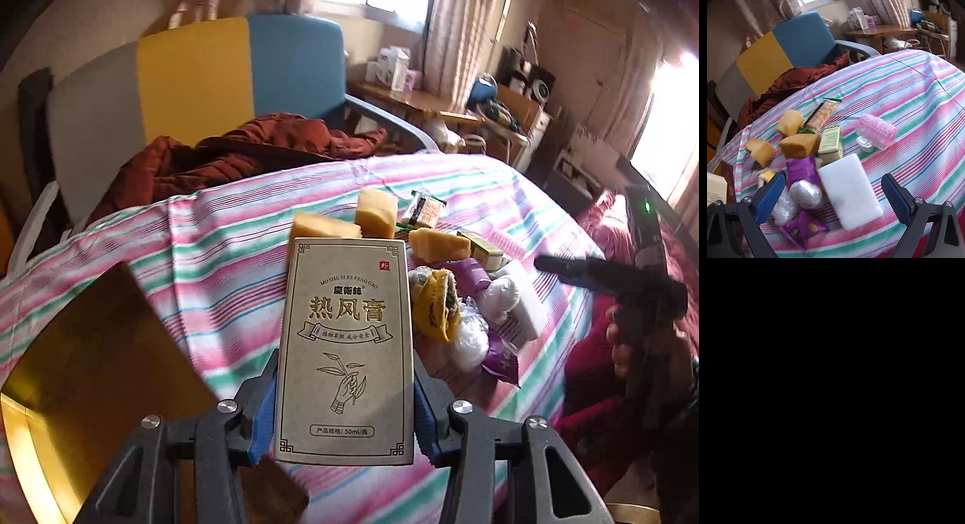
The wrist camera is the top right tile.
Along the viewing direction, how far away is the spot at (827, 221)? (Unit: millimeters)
152

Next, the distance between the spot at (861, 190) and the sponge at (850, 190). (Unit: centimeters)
1.5

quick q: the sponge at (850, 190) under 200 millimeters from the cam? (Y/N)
Y.

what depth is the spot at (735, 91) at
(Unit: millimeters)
747

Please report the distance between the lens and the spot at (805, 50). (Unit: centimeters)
75.6

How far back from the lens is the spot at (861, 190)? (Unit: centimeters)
13.9

